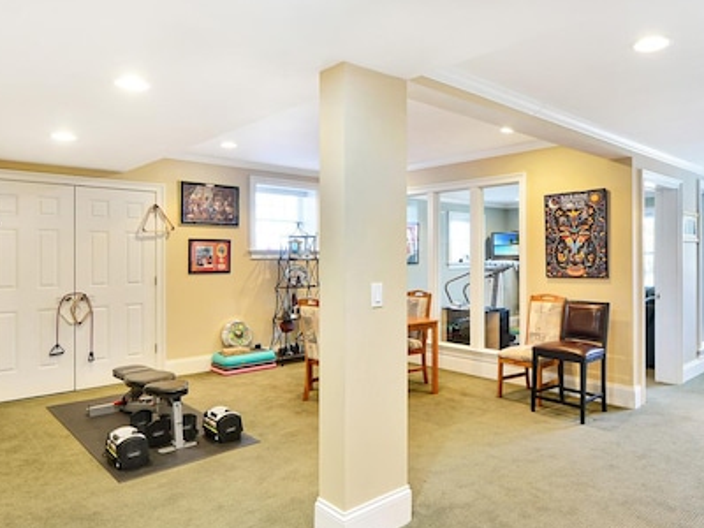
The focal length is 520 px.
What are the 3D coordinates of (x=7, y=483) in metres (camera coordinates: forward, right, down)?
(3.41, -2.05, 1.32)

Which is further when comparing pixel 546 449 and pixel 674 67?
pixel 546 449

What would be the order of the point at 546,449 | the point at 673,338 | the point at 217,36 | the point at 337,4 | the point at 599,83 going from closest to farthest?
the point at 337,4, the point at 217,36, the point at 599,83, the point at 546,449, the point at 673,338

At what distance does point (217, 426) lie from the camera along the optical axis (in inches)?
152

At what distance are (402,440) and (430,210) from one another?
390 centimetres

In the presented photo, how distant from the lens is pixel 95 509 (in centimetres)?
300

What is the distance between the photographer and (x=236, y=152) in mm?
6001

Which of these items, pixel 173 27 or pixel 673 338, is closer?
pixel 173 27

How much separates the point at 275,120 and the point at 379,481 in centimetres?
303

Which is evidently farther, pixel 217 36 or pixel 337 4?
pixel 217 36

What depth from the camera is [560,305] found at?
4.79 meters

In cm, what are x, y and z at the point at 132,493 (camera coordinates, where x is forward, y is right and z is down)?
(317, -124, 132)

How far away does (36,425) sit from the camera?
455 centimetres

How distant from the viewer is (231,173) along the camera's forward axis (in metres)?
6.55

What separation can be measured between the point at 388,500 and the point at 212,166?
4.86 m

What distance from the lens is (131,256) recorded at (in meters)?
5.94

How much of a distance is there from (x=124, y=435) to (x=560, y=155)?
435 centimetres

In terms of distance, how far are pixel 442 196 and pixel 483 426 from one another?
3.05 m

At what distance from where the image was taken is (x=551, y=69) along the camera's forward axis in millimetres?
2761

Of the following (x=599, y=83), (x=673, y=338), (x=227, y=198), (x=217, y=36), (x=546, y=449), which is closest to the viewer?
(x=217, y=36)

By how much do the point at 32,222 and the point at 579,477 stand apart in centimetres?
534

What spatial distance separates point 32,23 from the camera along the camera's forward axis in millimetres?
2229

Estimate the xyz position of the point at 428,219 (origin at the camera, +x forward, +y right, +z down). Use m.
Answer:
(6.21, 0.94, -0.54)
